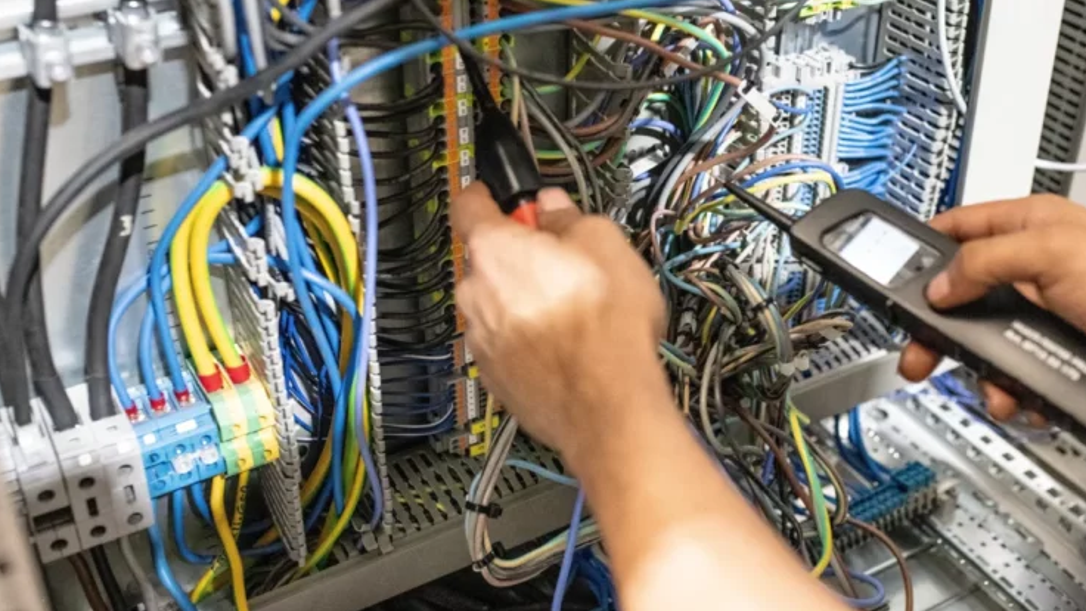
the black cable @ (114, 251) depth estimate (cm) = 108.9
